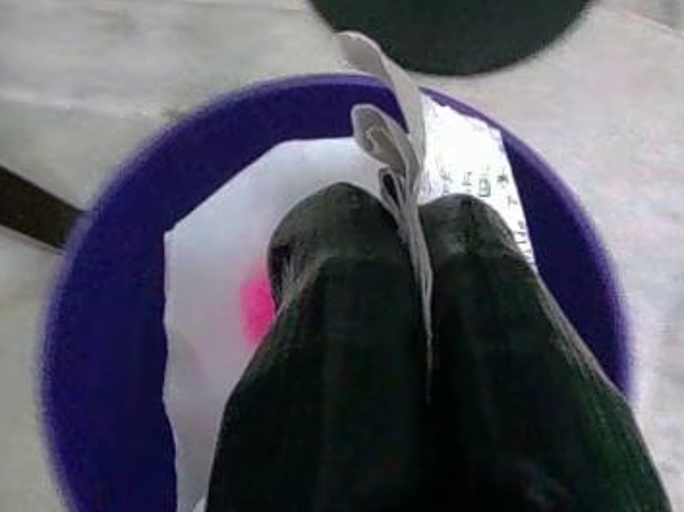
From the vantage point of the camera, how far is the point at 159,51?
2.271 feet

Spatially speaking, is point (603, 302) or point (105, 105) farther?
point (105, 105)

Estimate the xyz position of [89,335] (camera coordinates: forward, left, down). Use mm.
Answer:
(378, 120, 37)

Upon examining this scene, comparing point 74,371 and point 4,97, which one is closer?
point 74,371

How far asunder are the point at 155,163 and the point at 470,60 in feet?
1.18

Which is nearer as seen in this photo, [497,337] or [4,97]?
[497,337]

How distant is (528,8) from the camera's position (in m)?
0.64

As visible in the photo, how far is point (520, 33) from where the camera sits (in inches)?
25.38

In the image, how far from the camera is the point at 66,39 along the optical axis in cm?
70.1

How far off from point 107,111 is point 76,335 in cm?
37.2

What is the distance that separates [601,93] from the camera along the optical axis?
65.8cm

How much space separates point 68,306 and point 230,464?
0.31 metres

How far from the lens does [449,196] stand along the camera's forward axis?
8.8cm

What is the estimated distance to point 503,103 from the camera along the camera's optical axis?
0.66 m

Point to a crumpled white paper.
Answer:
(221, 313)

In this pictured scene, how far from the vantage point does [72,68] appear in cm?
69.7

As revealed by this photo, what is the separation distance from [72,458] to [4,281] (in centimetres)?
38.1

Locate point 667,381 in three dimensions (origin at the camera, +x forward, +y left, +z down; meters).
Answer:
(0.629, -0.253, 0.097)
